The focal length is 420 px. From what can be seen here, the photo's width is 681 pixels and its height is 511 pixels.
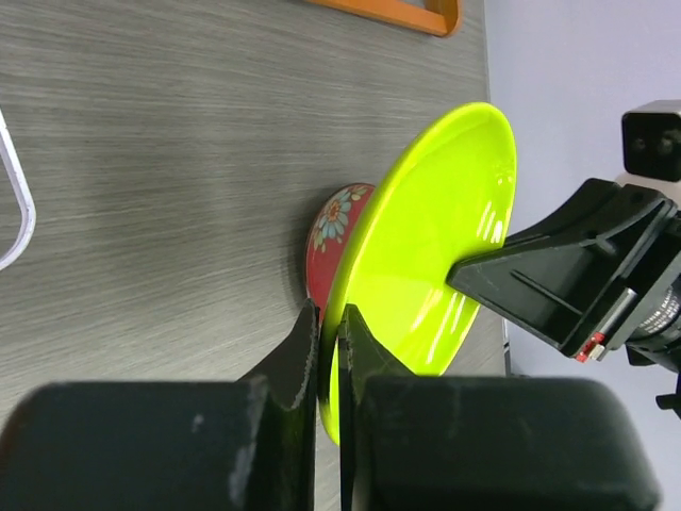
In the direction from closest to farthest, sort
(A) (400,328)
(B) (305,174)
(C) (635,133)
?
(A) (400,328) < (C) (635,133) < (B) (305,174)

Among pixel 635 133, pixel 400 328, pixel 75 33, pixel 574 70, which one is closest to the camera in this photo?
pixel 400 328

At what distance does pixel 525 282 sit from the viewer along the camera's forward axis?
229 mm

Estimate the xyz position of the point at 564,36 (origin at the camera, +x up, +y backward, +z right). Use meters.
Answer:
(0.339, -0.633, 0.342)

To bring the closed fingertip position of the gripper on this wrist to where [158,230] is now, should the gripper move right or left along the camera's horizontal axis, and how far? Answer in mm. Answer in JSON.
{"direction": "left", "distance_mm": 115}

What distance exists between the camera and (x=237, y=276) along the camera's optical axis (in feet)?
1.028

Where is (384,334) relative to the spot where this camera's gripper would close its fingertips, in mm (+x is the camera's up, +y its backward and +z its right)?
(-19, -51, 24)

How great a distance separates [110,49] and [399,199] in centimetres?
20.3

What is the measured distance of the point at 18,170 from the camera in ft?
0.692

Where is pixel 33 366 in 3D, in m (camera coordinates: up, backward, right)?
(-0.058, -0.221, -0.165)

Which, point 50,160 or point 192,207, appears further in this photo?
point 192,207

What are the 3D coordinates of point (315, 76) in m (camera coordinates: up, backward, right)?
(0.161, -0.369, -0.023)

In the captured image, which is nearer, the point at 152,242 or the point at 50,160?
the point at 50,160

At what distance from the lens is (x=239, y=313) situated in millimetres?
315

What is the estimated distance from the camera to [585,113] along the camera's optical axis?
63.5 cm

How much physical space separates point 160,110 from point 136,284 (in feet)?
0.372

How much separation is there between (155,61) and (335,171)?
17.4cm

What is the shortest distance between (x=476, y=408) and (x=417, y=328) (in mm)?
192

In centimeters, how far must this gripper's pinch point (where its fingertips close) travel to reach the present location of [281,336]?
20.6

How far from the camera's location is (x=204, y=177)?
0.961 feet

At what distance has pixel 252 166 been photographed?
0.322m

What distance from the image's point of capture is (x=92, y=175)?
24.1cm

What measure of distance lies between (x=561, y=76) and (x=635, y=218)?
1.773 feet

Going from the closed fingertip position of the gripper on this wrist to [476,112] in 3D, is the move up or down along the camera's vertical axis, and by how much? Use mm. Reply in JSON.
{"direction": "up", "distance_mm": 74}

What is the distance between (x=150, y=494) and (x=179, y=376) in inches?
10.90

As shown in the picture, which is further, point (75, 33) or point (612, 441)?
point (75, 33)

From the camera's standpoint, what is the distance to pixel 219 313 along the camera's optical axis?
0.303 metres
